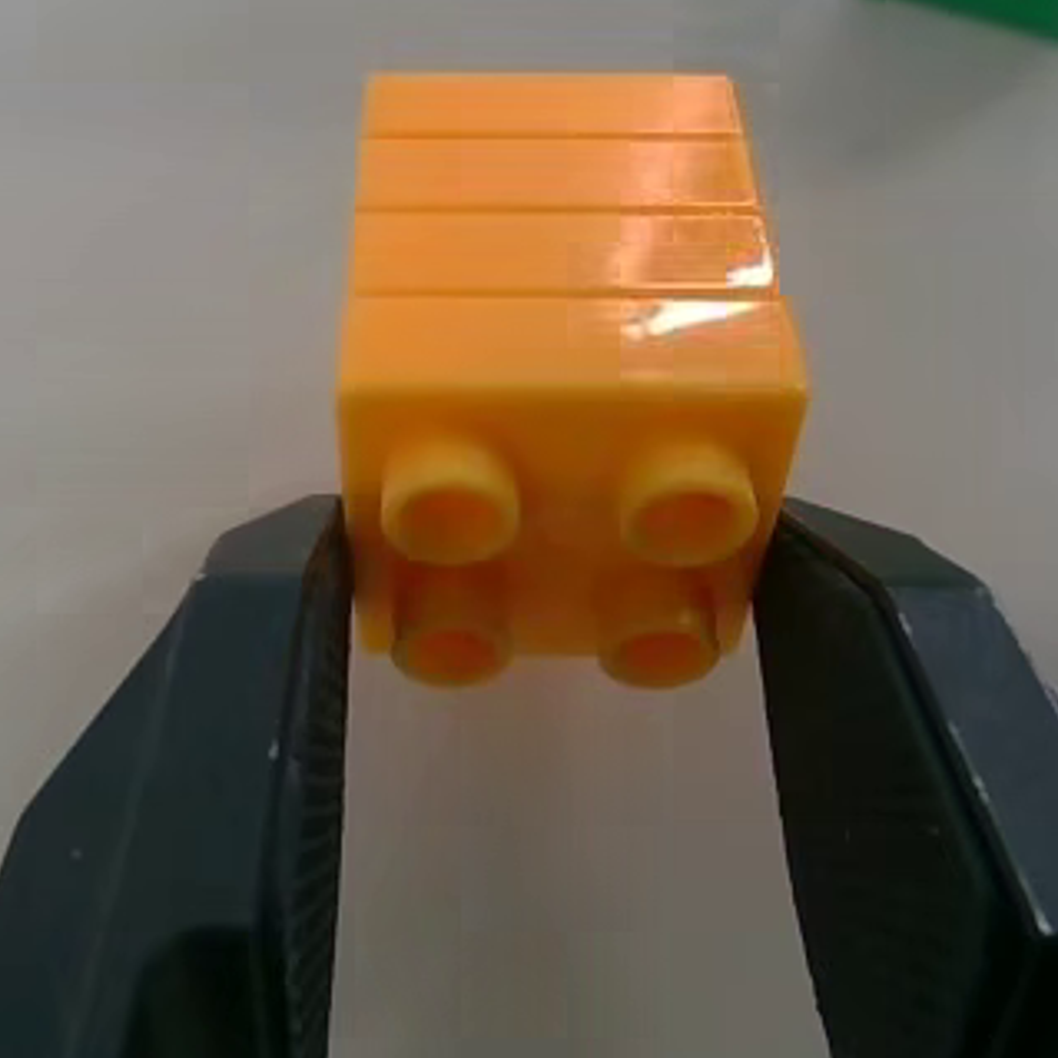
Query: What would you say the width of the orange cube at (575, 373) is?
Result: 3.1 cm.
Query: Give me a length estimate for the orange cube at (575, 373).
Result: 5.1 cm.
Query: Could you estimate how far the orange cube at (575, 373) is from the camera?
Result: 8.9 cm.
